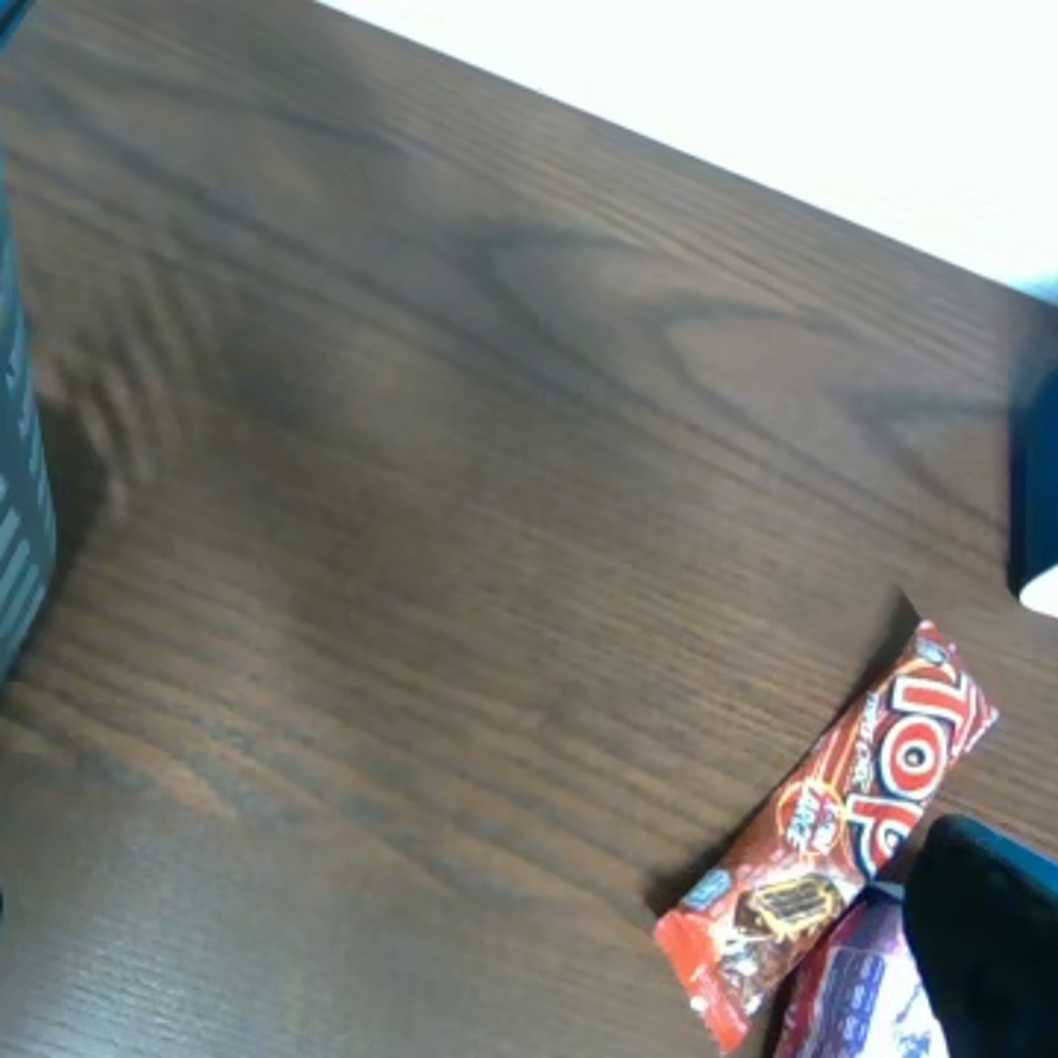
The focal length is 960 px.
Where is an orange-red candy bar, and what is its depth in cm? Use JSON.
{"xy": [742, 930], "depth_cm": 32.6}
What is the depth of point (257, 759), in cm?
33.0
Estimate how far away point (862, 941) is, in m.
0.316
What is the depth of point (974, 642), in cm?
40.9
